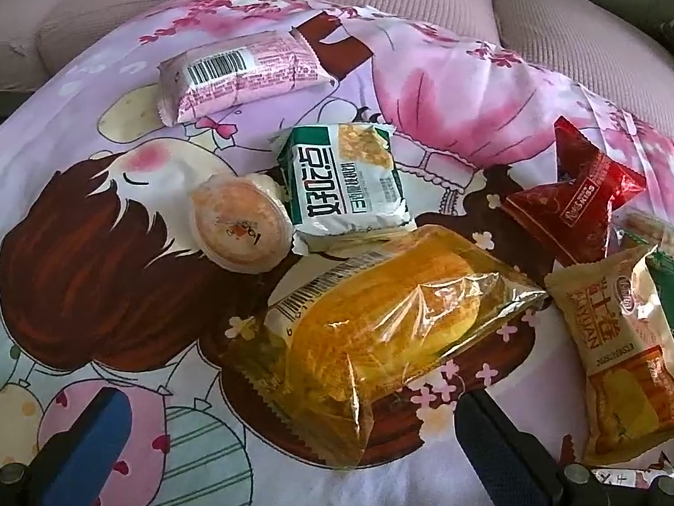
Looking at the picture, what's the actual width of the green-and-white packet @ x=342, y=176?
Roughly 5.3 cm.
Measure how far the pink barcoded packet @ x=241, y=73 and the round orange-topped cup @ x=238, y=227 are from each other.
Roughly 9.7 cm.
Which is the more distant of the round orange-topped cup and the pink barcoded packet @ x=241, y=73?
The pink barcoded packet.
